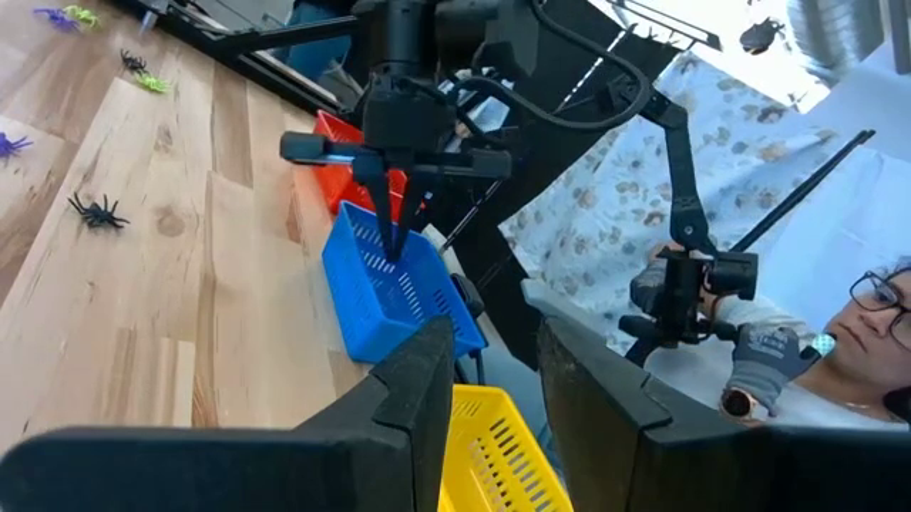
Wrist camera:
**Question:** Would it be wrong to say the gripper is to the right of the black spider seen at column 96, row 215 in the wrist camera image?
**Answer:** no

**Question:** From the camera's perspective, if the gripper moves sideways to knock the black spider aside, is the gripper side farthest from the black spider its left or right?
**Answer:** right

